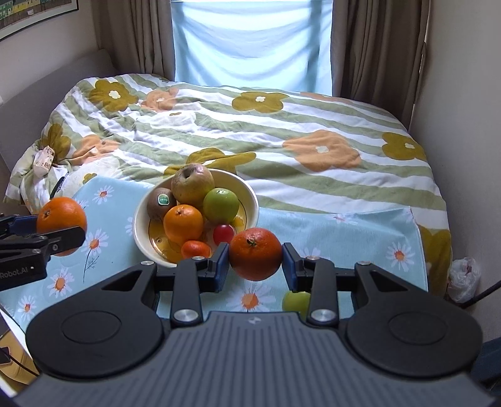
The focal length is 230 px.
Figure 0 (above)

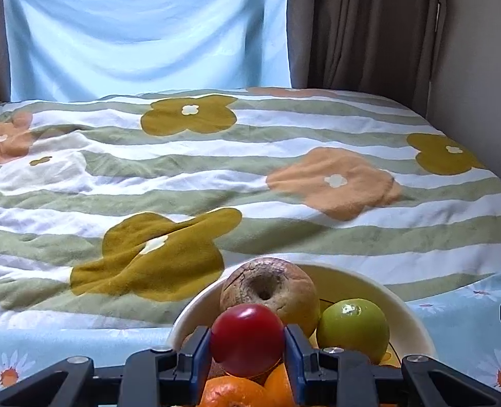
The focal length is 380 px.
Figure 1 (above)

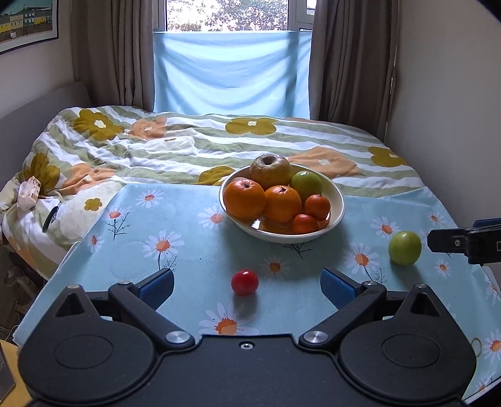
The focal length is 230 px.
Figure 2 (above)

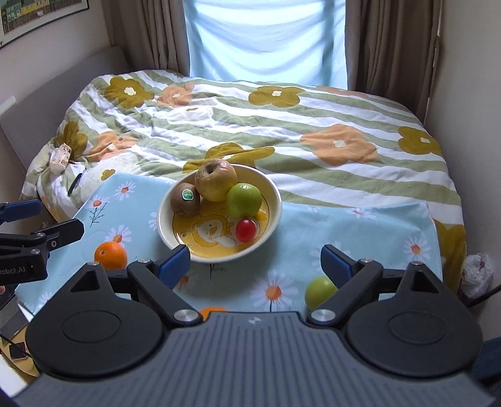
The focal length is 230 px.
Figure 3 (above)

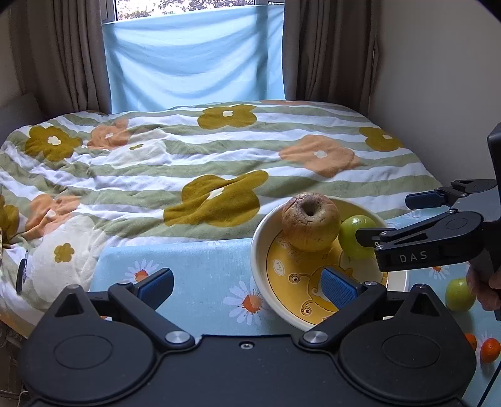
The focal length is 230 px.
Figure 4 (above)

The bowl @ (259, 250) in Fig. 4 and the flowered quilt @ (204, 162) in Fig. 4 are 56.6 centimetres apart.
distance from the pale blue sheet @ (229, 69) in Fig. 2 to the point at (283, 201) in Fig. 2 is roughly 143.7 centimetres
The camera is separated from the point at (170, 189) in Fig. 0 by 39.7 centimetres.
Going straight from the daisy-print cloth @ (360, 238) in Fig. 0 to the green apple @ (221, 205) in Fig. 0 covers 22.3 centimetres.
